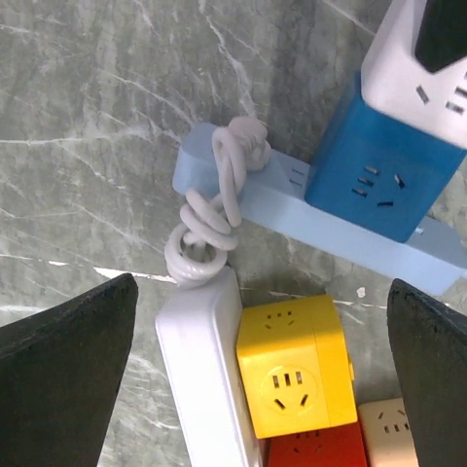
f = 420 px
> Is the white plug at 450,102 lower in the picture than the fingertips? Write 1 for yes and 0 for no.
0.
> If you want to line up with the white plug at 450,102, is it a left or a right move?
The answer is right.
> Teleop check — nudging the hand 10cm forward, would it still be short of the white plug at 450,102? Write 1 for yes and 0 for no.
0
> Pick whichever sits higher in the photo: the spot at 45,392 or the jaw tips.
The jaw tips are higher in the photo.
